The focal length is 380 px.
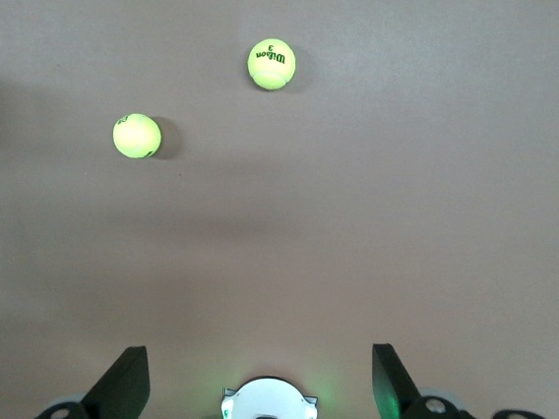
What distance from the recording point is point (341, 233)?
25.47 inches

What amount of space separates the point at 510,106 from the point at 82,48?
66.4cm

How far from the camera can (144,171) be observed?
0.64 m

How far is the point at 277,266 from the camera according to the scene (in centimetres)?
66.9

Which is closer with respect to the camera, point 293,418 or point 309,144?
point 309,144

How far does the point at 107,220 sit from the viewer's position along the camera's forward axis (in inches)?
26.04

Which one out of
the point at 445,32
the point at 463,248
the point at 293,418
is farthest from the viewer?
the point at 293,418

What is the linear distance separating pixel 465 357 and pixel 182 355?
21.09 inches

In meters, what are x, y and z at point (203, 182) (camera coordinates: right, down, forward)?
(-0.126, -0.045, 0.635)

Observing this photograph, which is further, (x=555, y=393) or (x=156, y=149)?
(x=555, y=393)

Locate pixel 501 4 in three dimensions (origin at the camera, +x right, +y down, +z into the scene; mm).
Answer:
(320, -296, 541)

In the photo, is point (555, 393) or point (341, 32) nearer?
point (341, 32)

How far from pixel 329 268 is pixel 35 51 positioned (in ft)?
1.91

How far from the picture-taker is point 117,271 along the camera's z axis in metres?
0.69

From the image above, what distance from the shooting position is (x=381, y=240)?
647 mm

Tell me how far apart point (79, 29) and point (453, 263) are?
71.0cm

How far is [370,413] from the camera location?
2.451ft

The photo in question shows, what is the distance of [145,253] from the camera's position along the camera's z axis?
2.216ft

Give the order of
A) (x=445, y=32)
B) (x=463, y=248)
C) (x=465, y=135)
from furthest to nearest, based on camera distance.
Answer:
1. (x=463, y=248)
2. (x=465, y=135)
3. (x=445, y=32)

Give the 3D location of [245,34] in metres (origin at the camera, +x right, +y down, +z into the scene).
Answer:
(-0.051, -0.261, 0.570)

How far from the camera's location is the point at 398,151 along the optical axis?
60.6cm

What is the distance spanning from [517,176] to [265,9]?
474 millimetres

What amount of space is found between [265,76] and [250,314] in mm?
414
